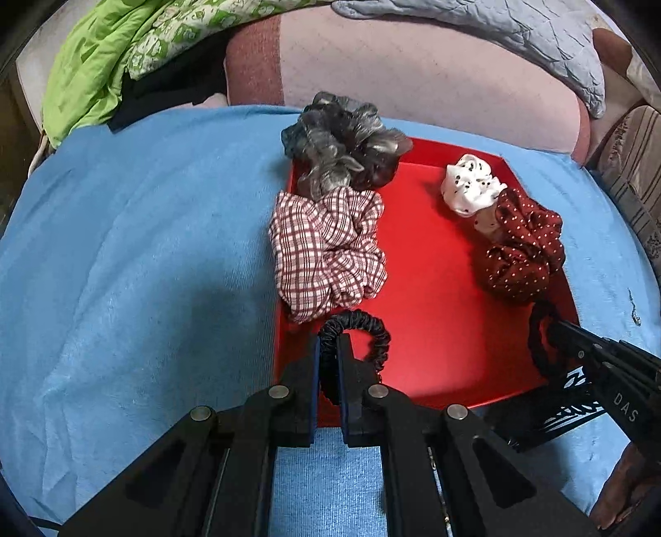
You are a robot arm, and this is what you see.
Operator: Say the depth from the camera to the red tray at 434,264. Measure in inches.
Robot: 7 in
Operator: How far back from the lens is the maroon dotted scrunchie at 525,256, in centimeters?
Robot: 15 cm
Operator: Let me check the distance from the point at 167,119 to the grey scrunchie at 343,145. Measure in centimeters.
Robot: 33 cm
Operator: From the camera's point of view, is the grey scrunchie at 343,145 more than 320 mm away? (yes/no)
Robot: No
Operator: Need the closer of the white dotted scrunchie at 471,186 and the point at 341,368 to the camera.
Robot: The point at 341,368
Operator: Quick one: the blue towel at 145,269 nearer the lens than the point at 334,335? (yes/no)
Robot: No
